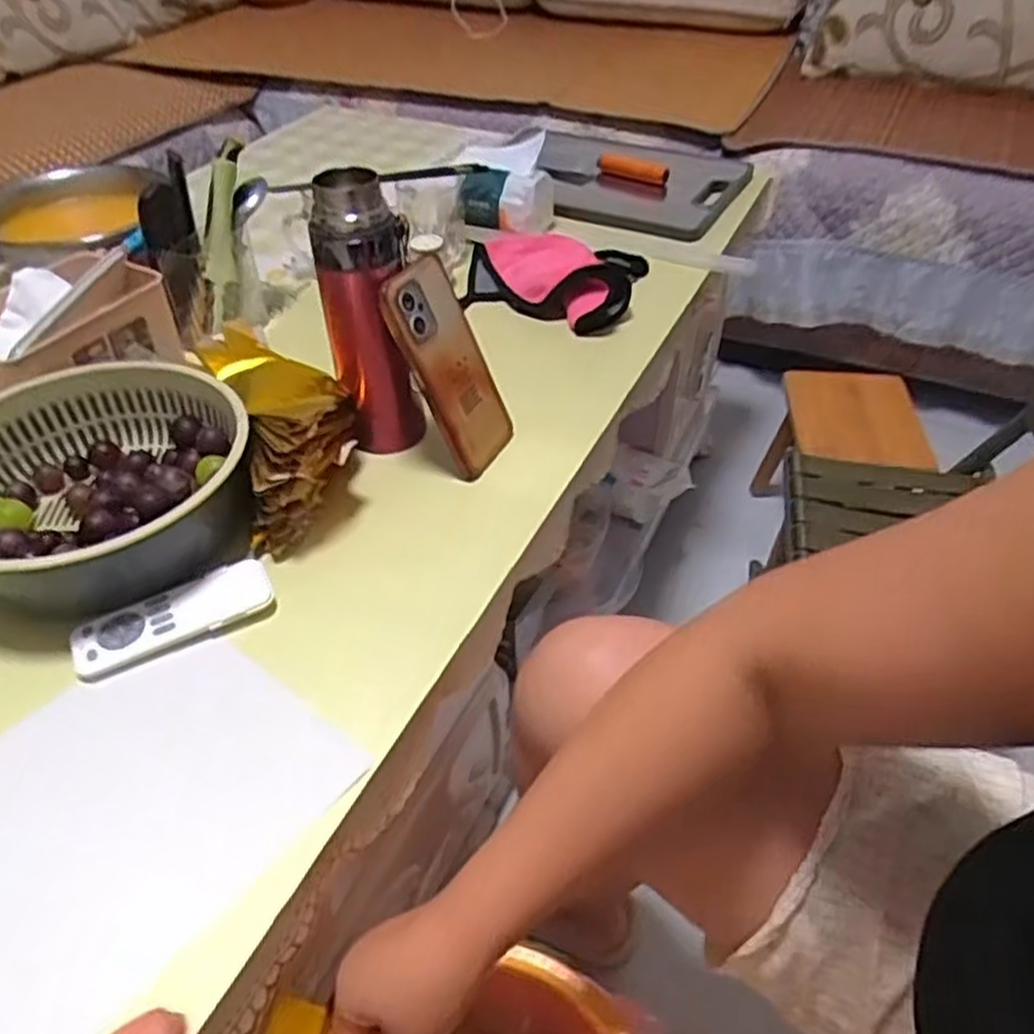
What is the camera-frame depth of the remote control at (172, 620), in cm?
53.1
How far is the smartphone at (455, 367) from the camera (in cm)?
62.3
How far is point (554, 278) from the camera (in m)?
0.84
